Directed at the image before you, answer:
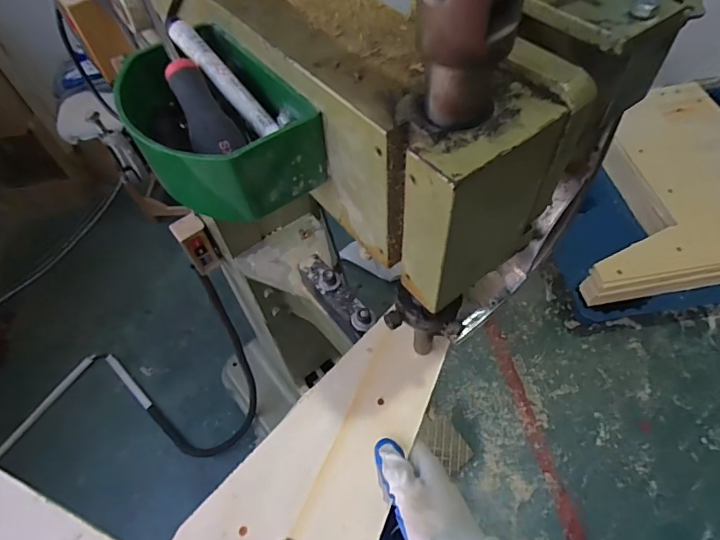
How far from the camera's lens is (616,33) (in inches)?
9.04

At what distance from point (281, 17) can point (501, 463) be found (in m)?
1.367

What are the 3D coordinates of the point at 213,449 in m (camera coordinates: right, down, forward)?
(-0.456, 0.558, 1.421)

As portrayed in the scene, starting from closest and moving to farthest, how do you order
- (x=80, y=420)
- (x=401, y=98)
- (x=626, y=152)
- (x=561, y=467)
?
(x=401, y=98) < (x=561, y=467) < (x=80, y=420) < (x=626, y=152)

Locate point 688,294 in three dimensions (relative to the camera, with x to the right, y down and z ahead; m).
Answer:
(1.050, 0.078, 1.460)

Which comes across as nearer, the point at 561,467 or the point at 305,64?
the point at 305,64

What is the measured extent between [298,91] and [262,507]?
340 millimetres

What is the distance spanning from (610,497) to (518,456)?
26.1 cm

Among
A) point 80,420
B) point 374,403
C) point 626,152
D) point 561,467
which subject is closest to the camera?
point 374,403

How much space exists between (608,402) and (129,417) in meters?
1.522

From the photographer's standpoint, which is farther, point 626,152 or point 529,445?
point 626,152

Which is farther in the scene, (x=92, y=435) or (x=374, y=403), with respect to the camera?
(x=92, y=435)

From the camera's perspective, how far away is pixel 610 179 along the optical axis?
1.727 metres

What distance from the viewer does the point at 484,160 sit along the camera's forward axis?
8.22 inches

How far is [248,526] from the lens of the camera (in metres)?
0.389

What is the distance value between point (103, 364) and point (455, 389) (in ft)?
3.888

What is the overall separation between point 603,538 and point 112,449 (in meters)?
1.453

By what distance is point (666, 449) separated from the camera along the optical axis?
4.399 ft

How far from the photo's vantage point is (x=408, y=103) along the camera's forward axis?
0.772ft

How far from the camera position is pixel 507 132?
21.9cm

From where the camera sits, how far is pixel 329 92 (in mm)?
248

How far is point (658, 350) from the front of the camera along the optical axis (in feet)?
4.941

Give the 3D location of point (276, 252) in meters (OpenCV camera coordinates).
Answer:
(-0.140, -0.030, 0.766)
